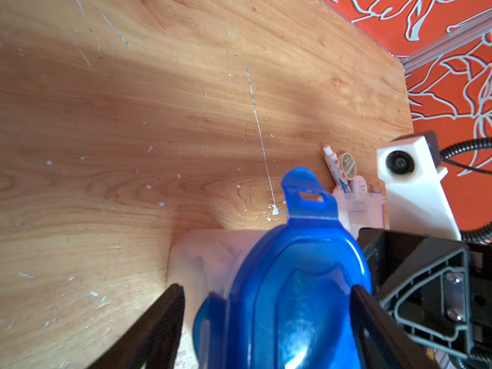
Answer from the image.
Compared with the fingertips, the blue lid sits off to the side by 0.4 cm right.
